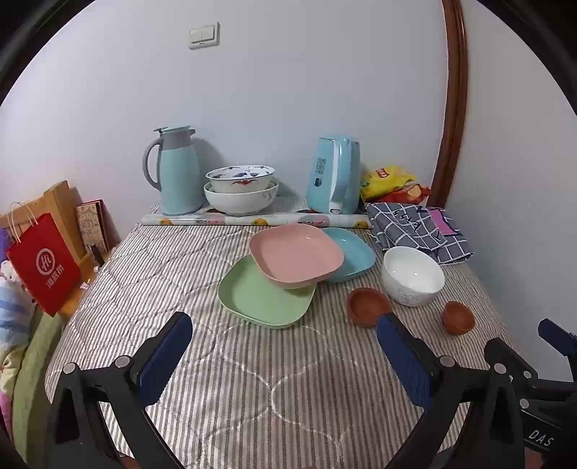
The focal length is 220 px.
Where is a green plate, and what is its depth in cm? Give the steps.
Position in the image: (265, 294)
Edges: (223, 277), (305, 313)
Apparent size = √((305 − 223)² + (313 − 277)²) = 90 px
Real size ≈ 14.3 cm
Depth = focal length × real size ÷ apparent size = 220 × 14.3 ÷ 90 = 35.0 cm
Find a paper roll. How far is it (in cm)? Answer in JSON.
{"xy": [252, 219], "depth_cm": 51.5}
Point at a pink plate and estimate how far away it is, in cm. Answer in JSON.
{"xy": [296, 254], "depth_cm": 39.1}
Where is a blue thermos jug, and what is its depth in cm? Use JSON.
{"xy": [177, 170], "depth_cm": 49.3}
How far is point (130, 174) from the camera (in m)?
0.601
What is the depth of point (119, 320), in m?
0.287
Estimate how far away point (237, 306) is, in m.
0.336
